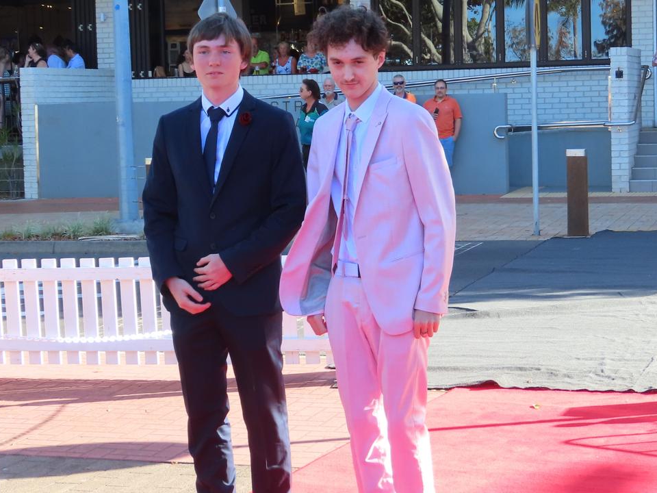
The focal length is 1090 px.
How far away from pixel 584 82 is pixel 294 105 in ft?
17.4

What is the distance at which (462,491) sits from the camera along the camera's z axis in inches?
174

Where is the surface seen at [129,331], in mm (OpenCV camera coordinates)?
(-1238, 531, 6818)

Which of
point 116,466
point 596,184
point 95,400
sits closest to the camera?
point 116,466

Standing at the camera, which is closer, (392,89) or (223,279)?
(223,279)

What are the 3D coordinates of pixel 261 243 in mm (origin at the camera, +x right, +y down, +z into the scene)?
(-236, -11, 3861)

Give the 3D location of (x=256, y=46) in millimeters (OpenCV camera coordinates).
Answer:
(-1429, -4005, 21800)

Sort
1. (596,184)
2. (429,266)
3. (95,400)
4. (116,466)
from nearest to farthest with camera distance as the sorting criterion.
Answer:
(429,266) → (116,466) → (95,400) → (596,184)

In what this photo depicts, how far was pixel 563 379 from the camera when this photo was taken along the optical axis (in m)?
6.15

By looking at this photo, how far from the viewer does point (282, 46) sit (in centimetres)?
2139

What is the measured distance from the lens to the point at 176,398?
6.32 m

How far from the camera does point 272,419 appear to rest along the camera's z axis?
3.99m

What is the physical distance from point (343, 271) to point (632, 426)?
2280 millimetres

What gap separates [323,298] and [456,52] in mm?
17637

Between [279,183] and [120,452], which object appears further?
[120,452]

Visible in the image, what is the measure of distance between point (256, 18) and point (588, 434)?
20.7m

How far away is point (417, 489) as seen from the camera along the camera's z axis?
3570mm

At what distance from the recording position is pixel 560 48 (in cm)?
2006

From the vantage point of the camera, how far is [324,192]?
3.67 metres

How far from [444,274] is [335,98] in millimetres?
15247

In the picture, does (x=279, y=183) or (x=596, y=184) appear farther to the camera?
(x=596, y=184)

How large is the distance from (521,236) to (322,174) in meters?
9.52

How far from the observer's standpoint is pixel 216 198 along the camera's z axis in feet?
12.8
